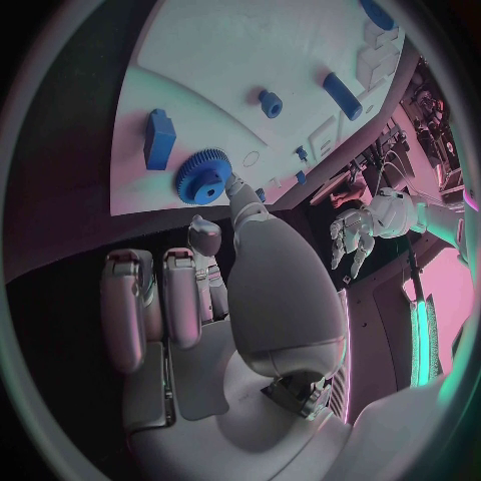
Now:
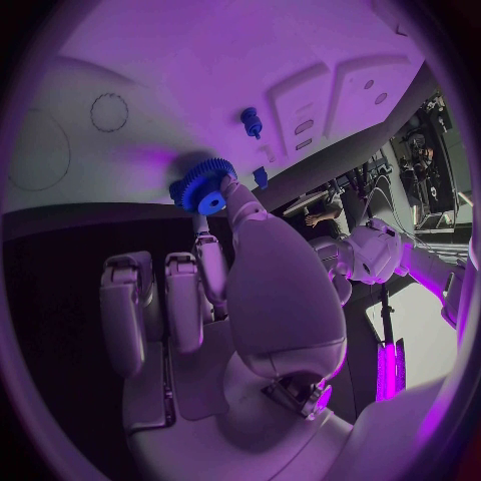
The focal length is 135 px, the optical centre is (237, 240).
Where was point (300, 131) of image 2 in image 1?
[323, 147]
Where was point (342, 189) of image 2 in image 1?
[363, 166]
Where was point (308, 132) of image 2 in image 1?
[327, 146]
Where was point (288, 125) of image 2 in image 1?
[317, 147]
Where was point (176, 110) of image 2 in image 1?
[273, 155]
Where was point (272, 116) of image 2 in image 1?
[309, 145]
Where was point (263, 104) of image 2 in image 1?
[305, 142]
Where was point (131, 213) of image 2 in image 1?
[224, 213]
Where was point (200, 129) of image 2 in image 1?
[278, 160]
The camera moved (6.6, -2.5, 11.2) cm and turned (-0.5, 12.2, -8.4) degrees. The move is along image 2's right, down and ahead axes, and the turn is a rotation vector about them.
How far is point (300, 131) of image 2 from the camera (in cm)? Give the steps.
In image 1: (323, 147)
Lens distortion: too large to triangulate
Depth by eye ≈ 12.3 cm
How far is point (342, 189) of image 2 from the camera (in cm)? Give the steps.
In image 1: (363, 166)
Lens distortion: too large to triangulate
Depth by eye ≈ 104.8 cm
